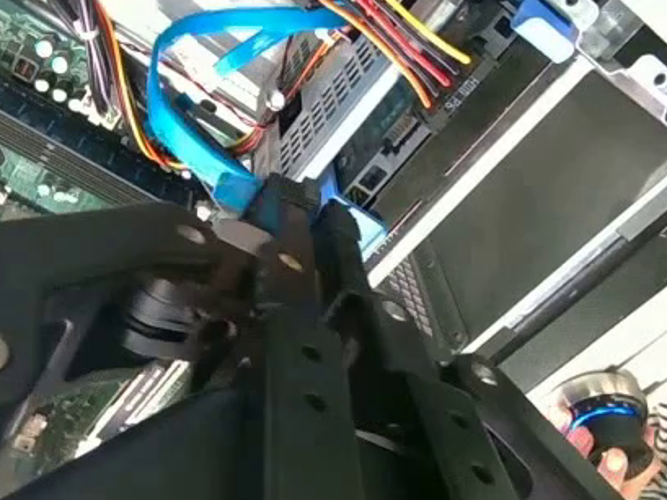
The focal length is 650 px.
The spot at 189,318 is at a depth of 0.11 m.
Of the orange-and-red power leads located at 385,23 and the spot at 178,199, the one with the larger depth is the spot at 178,199.
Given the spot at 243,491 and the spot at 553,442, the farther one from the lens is the spot at 553,442.
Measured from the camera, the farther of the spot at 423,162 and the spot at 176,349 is the spot at 423,162.
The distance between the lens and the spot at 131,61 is 0.26 m.
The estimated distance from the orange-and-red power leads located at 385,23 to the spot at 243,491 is 0.14 m.
